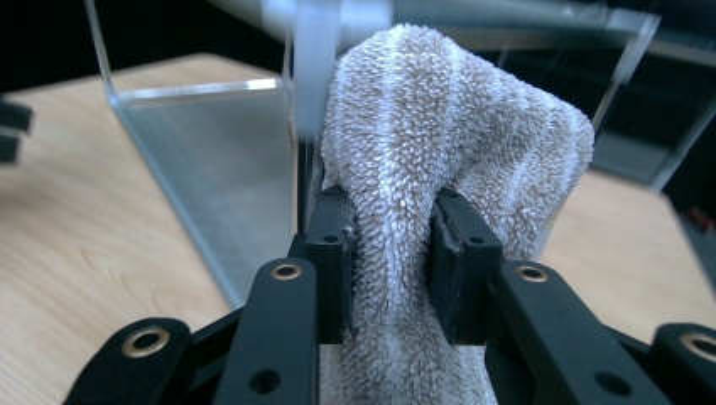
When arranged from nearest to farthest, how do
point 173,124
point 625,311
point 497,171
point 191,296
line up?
point 497,171
point 191,296
point 625,311
point 173,124

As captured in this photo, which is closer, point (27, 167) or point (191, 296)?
point (191, 296)

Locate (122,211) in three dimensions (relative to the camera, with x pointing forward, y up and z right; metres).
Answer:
(0.313, -0.007, -0.201)

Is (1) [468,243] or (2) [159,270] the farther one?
(2) [159,270]

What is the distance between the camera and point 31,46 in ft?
3.477

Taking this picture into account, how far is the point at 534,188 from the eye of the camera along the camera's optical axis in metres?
0.103

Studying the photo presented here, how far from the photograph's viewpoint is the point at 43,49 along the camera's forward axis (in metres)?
1.084

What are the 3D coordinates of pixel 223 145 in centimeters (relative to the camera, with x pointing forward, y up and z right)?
(42.8, 6.8, -15.5)

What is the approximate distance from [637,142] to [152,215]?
5.703 ft

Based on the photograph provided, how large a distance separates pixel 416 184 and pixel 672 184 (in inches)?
83.51

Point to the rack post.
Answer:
(306, 127)

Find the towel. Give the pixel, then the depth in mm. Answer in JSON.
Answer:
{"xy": [423, 152], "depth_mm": 90}

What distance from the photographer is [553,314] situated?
0.061 metres

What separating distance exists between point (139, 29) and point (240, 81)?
97.0 cm

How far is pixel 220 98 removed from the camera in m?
0.543

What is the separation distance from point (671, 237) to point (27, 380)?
567mm

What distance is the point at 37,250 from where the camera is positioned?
26.7 cm

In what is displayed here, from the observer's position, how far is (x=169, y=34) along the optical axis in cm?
137.1

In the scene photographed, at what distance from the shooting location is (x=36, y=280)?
245 mm
